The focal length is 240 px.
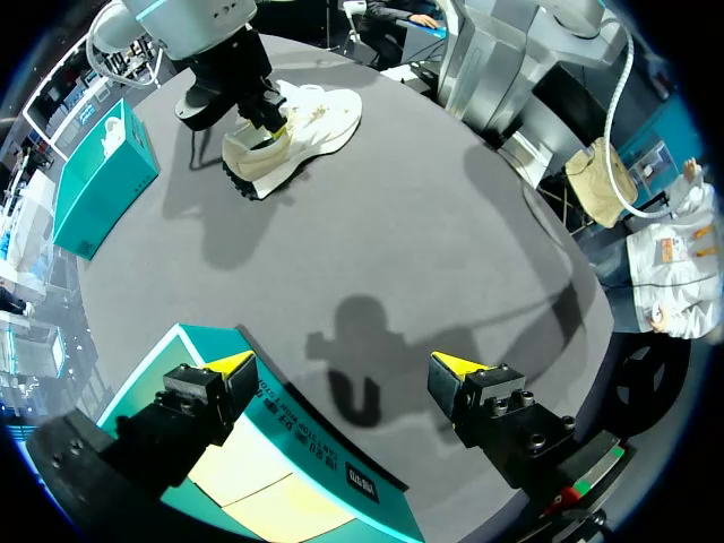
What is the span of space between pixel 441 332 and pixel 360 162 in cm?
30.9

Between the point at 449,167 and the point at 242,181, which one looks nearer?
the point at 242,181

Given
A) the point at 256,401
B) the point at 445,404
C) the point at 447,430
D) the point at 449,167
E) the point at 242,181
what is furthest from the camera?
the point at 449,167

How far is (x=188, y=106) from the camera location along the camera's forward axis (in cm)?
16.2

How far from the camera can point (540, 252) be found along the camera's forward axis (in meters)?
0.366

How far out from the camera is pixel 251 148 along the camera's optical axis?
0.299 meters

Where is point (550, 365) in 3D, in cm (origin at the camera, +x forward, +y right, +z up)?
(31.1, 36.9, -17.9)

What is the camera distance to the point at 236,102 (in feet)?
0.636

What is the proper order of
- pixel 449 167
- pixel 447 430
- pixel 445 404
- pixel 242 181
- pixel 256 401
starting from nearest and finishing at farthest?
pixel 445 404 < pixel 256 401 < pixel 447 430 < pixel 242 181 < pixel 449 167

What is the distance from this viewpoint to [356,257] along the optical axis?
0.345m

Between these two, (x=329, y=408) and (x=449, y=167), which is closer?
(x=329, y=408)

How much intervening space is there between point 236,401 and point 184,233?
0.380m

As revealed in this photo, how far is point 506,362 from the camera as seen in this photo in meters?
0.313

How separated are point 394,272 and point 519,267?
239mm

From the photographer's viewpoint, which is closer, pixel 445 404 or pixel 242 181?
pixel 445 404

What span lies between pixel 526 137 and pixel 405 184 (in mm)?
911

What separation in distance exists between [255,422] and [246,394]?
108mm

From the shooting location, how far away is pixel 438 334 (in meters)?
0.322

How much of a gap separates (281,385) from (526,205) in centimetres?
55.2

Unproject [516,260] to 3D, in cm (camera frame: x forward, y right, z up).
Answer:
(35.8, 28.9, 1.8)

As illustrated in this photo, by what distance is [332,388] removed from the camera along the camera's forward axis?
0.296m

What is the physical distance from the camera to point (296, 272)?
33.5 centimetres

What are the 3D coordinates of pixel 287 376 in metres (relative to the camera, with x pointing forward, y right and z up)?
(0.297, -0.091, -0.144)
